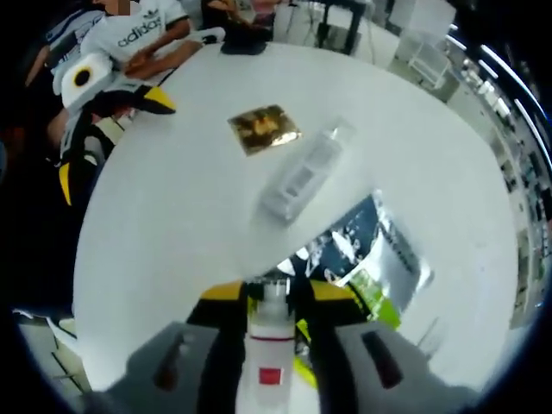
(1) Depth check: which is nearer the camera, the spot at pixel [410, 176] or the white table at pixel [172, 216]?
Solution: white table at pixel [172, 216]
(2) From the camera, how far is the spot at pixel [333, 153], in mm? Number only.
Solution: 140
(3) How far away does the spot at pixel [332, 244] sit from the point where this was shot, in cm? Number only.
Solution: 13.9
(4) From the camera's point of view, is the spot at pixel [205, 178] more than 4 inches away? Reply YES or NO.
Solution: YES
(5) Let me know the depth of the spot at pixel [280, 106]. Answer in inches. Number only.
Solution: 7.9
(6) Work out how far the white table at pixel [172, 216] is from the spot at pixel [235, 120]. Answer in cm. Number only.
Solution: 12.4
